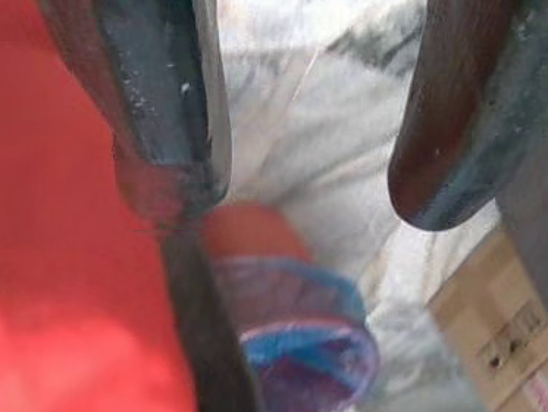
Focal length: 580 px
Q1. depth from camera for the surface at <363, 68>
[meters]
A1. 0.773

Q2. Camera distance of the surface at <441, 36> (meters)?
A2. 0.075

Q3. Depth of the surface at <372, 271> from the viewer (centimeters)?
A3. 104.8

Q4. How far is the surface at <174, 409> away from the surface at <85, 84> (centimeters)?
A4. 23.9

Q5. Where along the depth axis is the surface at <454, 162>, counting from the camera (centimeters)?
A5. 7.7

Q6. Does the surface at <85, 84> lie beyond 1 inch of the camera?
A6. yes

